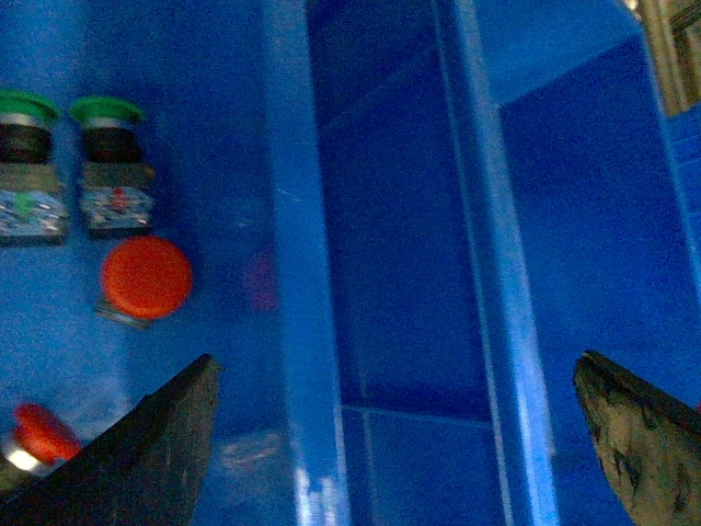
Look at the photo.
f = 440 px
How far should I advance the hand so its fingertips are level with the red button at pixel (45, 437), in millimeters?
Roughly 66 mm
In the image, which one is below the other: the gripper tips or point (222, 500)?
Point (222, 500)
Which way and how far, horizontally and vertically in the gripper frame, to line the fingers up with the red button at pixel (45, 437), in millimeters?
Left: 158 mm, then down: 109 mm
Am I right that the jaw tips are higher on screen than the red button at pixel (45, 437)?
Yes
